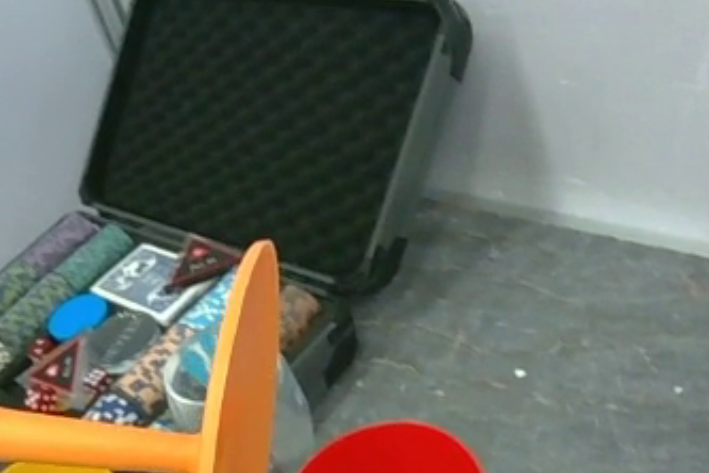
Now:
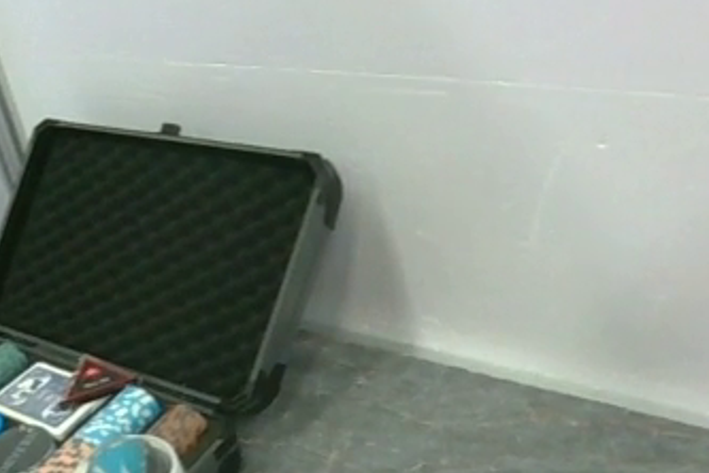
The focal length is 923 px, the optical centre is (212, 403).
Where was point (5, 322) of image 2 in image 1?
[110, 203]
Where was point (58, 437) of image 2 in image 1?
[163, 323]
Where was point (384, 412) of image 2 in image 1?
[518, 288]
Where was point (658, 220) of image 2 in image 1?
out of view
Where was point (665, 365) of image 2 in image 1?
out of view
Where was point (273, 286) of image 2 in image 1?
[392, 150]
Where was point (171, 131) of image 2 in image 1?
out of view
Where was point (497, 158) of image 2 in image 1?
out of view
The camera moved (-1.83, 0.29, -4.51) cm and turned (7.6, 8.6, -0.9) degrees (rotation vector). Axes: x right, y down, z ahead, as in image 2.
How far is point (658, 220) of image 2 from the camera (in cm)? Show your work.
In image 1: out of view, so can't triangulate
Estimated depth ~ 63.5 cm
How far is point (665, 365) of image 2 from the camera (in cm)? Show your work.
In image 1: out of view, so can't triangulate
Estimated depth ~ 69.8 cm
